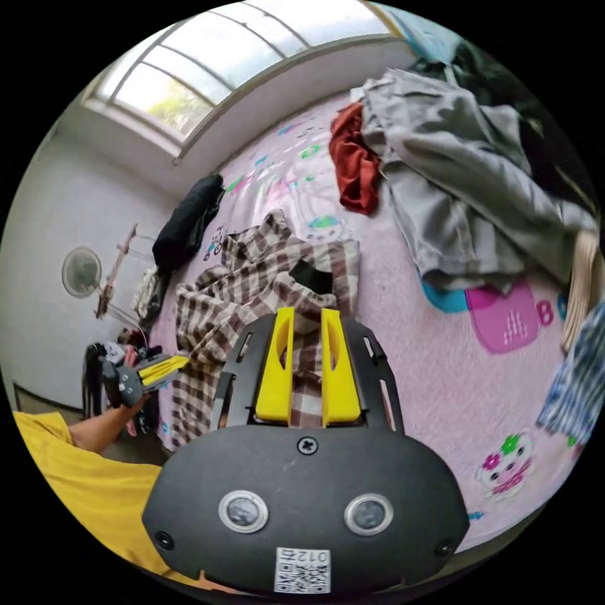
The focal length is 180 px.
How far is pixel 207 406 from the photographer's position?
0.341 meters

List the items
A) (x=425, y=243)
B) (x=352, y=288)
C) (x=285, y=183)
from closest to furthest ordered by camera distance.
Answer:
(x=425, y=243) → (x=352, y=288) → (x=285, y=183)

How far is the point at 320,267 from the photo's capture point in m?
0.285

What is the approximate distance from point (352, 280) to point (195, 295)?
39.3 centimetres

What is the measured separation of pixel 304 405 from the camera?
0.855 ft

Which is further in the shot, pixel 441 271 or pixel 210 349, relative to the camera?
pixel 210 349

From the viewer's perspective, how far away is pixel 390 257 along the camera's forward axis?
10.09 inches

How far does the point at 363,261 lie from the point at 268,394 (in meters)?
0.269

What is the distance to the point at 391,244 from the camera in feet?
0.858

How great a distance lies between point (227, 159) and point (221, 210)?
1226mm

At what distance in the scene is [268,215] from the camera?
401 millimetres

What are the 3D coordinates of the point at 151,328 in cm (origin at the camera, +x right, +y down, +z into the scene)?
(-92.6, 13.0, 83.7)

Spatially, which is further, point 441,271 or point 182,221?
point 182,221

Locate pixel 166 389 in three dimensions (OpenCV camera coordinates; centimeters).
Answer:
(-52.8, 31.5, 51.4)

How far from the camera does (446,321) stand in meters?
0.189

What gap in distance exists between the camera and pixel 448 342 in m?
0.180

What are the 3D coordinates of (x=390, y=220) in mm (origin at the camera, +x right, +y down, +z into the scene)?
(159, -156, 273)

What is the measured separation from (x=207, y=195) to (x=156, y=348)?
0.812 metres

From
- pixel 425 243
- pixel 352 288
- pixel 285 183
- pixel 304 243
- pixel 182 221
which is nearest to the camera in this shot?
pixel 425 243

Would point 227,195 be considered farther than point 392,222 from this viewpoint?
Yes

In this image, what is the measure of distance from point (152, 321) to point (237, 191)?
2.920 feet

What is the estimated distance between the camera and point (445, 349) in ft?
0.592
